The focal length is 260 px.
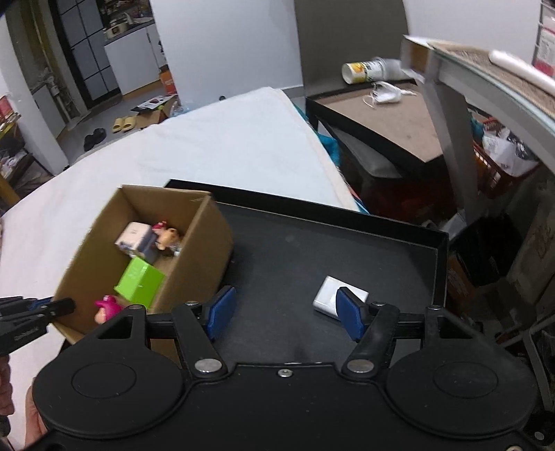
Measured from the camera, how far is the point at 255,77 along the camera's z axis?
4.760 ft

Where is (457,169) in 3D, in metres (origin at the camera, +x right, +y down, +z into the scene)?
(0.266, -0.092, 0.328)

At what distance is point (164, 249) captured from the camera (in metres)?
0.31

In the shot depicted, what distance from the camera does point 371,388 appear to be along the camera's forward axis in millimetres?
48

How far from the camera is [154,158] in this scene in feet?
1.68

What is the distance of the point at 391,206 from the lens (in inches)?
22.61

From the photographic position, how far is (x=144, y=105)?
1376 mm

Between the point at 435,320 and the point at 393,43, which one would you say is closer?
the point at 435,320

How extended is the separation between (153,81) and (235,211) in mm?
2720

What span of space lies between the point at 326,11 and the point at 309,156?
1.763ft

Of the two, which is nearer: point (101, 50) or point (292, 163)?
point (292, 163)

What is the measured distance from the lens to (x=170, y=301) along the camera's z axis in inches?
8.08

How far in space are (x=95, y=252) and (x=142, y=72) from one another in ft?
9.01

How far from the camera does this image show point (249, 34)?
1.21m

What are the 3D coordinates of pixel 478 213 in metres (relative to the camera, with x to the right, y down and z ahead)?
(0.450, -0.036, 0.477)

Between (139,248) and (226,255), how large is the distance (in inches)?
4.69

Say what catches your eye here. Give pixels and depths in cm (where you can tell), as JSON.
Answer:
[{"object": "box", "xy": [194, 263], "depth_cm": 23.6}, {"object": "shelf", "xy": [486, 66]}]

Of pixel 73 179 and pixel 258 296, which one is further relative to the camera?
pixel 73 179
